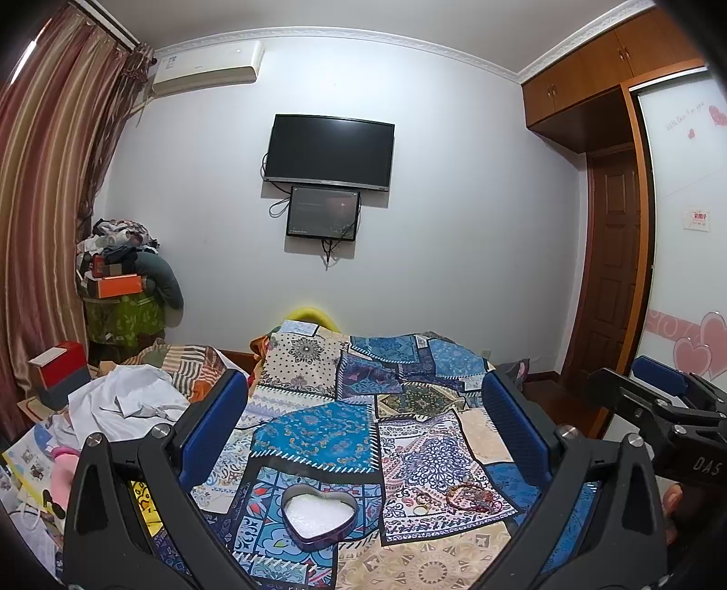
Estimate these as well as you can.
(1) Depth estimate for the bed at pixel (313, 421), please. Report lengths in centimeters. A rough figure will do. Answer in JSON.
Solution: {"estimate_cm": 50}
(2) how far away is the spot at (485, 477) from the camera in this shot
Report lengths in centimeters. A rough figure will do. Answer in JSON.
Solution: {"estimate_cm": 32}
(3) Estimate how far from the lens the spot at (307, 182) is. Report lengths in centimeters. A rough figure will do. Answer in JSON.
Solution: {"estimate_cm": 148}
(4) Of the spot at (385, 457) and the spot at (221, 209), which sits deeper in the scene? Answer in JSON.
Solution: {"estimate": "spot at (221, 209)"}
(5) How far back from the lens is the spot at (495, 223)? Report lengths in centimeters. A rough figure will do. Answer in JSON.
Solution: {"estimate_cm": 171}
